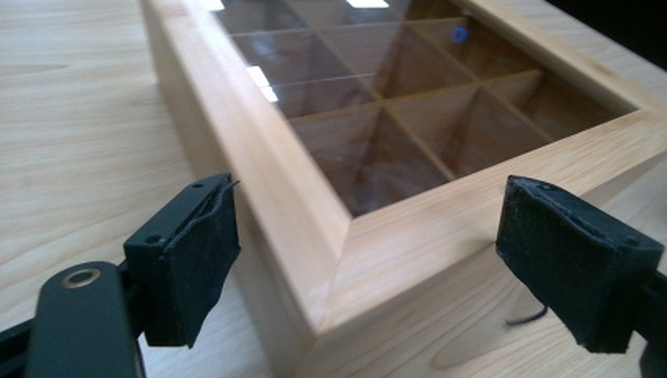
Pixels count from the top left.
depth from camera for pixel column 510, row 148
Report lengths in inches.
7.5 inches
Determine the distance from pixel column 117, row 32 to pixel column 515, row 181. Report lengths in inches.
12.9 inches
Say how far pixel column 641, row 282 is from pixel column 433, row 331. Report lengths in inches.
4.8 inches
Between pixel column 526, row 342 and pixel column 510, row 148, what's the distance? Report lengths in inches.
4.1 inches
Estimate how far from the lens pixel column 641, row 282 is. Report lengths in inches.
2.4 inches
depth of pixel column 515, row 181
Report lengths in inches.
3.4 inches
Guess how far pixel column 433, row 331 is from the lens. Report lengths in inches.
6.7 inches
